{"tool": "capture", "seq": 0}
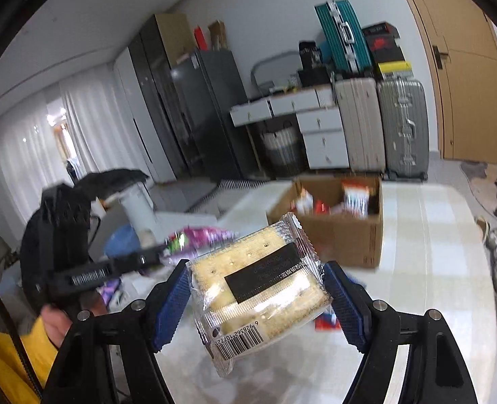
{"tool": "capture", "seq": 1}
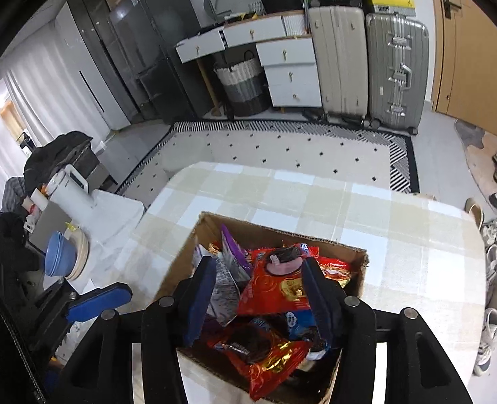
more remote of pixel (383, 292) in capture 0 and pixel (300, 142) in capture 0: pixel (300, 142) in capture 0
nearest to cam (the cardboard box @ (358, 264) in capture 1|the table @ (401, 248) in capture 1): cardboard box
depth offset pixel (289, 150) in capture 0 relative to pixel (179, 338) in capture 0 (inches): 58.5
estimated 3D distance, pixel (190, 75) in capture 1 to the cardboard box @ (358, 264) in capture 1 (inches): 70.7
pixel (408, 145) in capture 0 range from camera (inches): 43.3
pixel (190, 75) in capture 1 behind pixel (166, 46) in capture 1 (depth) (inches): 10.1
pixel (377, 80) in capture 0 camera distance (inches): 42.9
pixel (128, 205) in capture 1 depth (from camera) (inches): 25.3
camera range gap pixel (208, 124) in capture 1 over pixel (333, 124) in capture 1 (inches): 17.7
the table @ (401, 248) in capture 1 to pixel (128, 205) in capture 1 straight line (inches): 30.0
